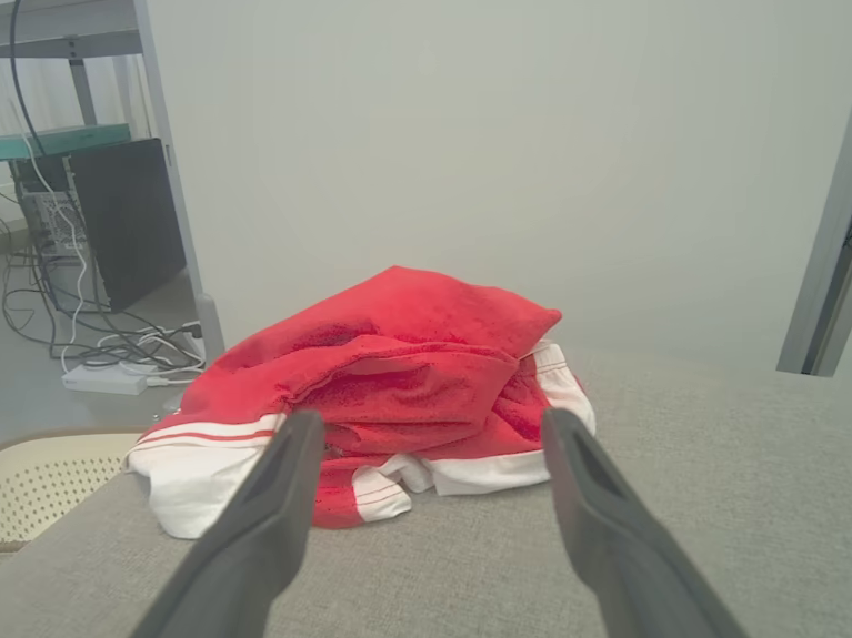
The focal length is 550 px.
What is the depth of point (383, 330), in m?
0.288
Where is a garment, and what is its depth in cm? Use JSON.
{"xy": [387, 374], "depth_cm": 27.0}
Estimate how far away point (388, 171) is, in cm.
76.4
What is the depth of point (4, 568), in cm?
28.3
